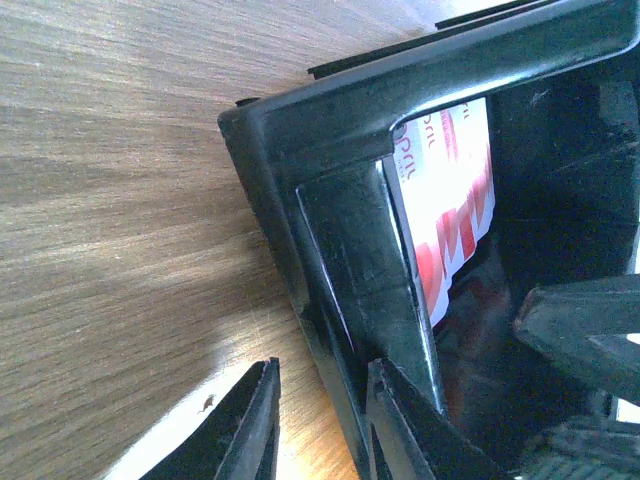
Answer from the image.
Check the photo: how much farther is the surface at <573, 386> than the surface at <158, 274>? 4 cm
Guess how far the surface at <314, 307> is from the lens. 8 cm
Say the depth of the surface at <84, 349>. 8 cm
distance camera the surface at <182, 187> 9 cm
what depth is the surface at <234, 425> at 6 cm
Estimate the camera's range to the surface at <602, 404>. 12 cm
